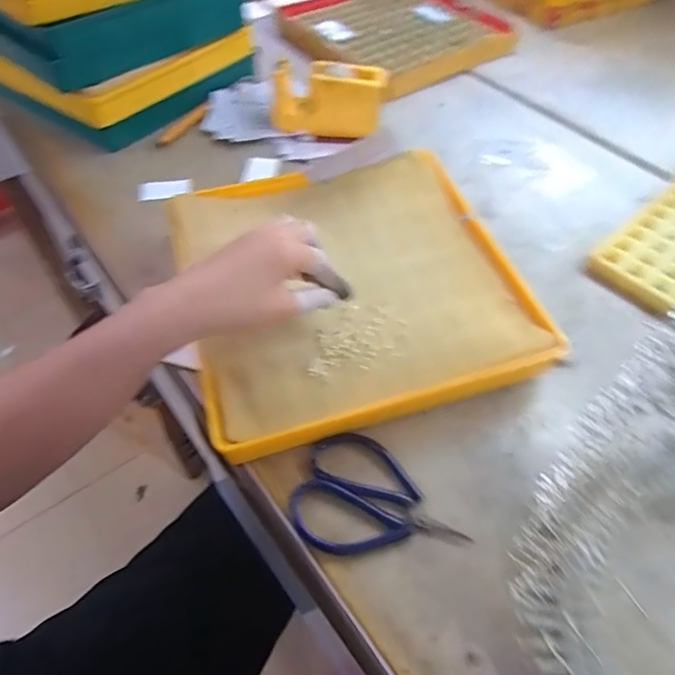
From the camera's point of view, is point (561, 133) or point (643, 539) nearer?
point (643, 539)

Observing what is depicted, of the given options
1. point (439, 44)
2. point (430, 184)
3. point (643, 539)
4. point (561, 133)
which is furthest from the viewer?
point (439, 44)

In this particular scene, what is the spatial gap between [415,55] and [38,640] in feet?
2.726

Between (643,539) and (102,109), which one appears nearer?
(643,539)

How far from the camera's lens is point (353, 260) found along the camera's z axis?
455 millimetres

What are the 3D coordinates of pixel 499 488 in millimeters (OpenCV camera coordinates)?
(115, 108, 368)

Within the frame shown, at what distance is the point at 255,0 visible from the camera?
2.902 feet

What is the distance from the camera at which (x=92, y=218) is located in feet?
1.830

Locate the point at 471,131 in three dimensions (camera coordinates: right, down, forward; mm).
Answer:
(176, -272, 668)

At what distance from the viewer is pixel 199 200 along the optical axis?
19.46 inches

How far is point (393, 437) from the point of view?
15.22 inches

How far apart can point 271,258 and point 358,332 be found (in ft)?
0.376

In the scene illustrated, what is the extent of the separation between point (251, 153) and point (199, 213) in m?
0.145

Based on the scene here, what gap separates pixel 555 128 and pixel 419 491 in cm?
57.1

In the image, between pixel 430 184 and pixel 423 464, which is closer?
pixel 423 464

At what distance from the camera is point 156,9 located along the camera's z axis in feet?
1.784

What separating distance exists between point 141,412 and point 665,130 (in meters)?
0.971

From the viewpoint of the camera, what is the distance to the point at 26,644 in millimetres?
463

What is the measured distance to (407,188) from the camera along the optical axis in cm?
49.9

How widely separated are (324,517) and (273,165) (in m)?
0.414

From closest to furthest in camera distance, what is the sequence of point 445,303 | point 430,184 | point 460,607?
point 460,607 → point 445,303 → point 430,184

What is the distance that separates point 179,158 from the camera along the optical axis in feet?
1.963

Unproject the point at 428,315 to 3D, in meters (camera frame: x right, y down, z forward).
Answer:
(0.076, -0.019, 0.425)
